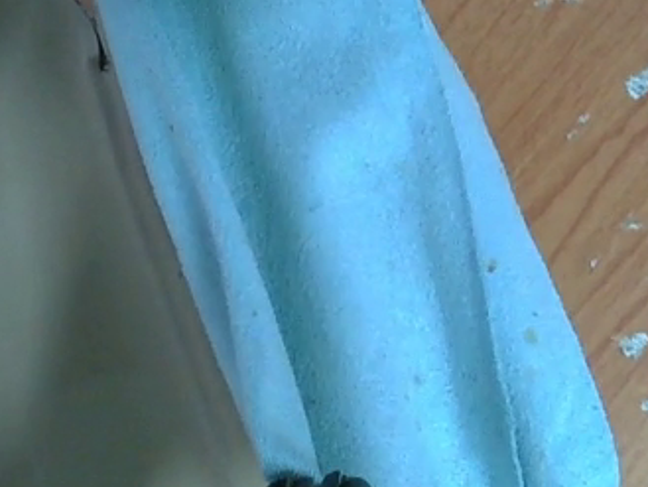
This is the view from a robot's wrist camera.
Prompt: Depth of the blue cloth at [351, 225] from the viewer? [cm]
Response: Approximately 11.3 centimeters.

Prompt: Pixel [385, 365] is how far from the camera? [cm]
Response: Approximately 11.0 centimeters.

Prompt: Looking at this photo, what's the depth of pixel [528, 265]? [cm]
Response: Approximately 11.2 centimeters.

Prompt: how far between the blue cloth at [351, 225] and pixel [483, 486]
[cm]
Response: Approximately 4.1 centimeters.

